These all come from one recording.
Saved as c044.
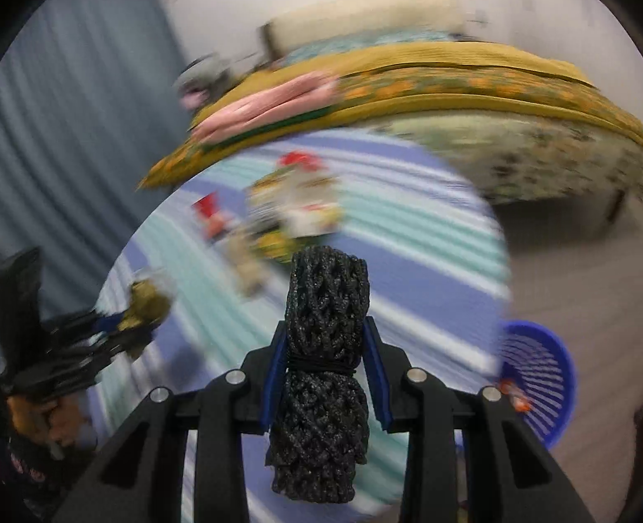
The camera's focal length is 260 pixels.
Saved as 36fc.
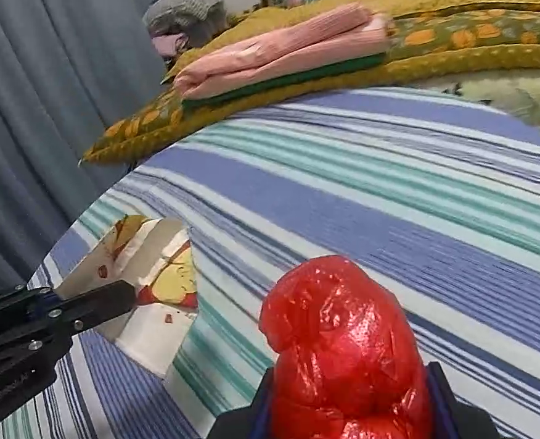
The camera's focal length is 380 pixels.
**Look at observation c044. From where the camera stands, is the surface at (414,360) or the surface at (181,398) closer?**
surface at (181,398)

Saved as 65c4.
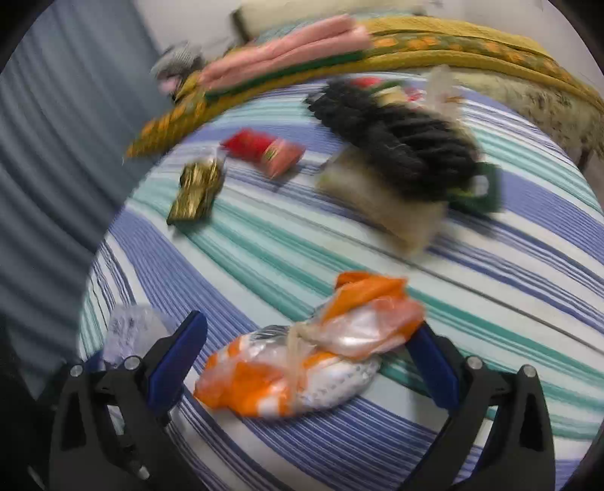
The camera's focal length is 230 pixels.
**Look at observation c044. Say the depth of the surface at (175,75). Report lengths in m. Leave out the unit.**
1.700

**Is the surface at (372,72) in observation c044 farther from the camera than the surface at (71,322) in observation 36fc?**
Yes

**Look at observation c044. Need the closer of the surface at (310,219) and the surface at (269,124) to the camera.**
surface at (310,219)

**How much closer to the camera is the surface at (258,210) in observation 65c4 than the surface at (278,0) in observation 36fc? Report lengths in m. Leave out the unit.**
2.070

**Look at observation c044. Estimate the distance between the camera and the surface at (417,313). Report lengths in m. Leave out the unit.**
0.199

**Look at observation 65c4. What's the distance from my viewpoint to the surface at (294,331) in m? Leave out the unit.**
0.103

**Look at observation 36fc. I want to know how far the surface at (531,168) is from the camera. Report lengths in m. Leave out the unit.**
0.264

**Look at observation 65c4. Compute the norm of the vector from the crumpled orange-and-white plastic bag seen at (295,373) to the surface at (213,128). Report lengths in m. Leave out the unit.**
0.409

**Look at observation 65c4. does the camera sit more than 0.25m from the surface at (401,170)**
No

